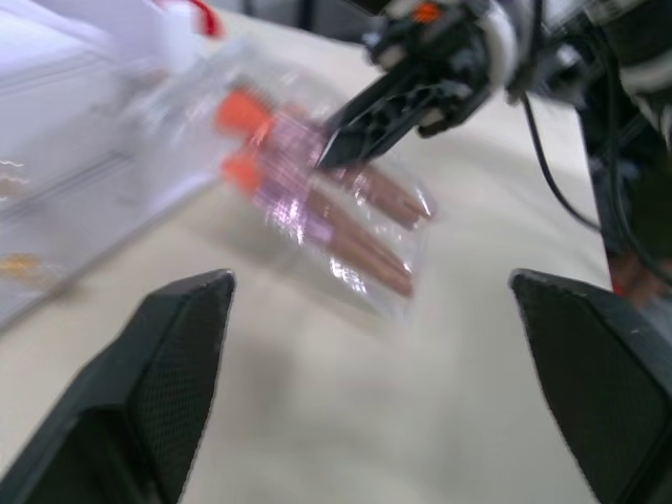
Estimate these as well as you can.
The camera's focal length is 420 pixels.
[request] What's the z-distance of the point at (109, 130) from the camera? Report lengths in millimetres. Answer in a sentence.
[reply] The distance between the camera and the point at (109, 130) comes out to 218 mm.
[request] Estimate the true distance between the point at (519, 206) and the point at (417, 37). Report lengths in millimetres. Answer in a sentence.
[reply] A string stretched from the point at (519, 206) to the point at (417, 37) would measure 221 mm.
[request] Which sits further from the lens, the point at (519, 206) or the point at (147, 323)? Answer in a sentence.
[reply] Comparing how far the point at (147, 323) and the point at (519, 206) are from the camera, the farther is the point at (519, 206).
[request] Please report the distance between the lens and the point at (525, 305). Report lengths in millimetres. Answer in a sentence.
[reply] The depth of the point at (525, 305) is 94 mm.
[request] Distance of the point at (417, 37) from the lens? Report lengths in millimetres. Answer in a sentence.
[reply] The distance between the lens and the point at (417, 37) is 192 mm.
[request] Please tell me the depth of the point at (322, 122) as seen from the camera. Report lengths in millimetres. Answer in a sentence.
[reply] The point at (322, 122) appears at a camera distance of 193 mm.
[request] dist the point at (147, 323) to the point at (109, 130)? Report lengths in millimetres. Answer in a sentence.
[reply] Measured in 3D, the distance from the point at (147, 323) to the point at (109, 130) is 190 mm.
[request] Tell me how far into the scene the point at (149, 65) sits, measured from the camera. Report lengths in millimetres. Answer in a sentence.
[reply] From the viewpoint of this photo, the point at (149, 65) is 276 mm away.
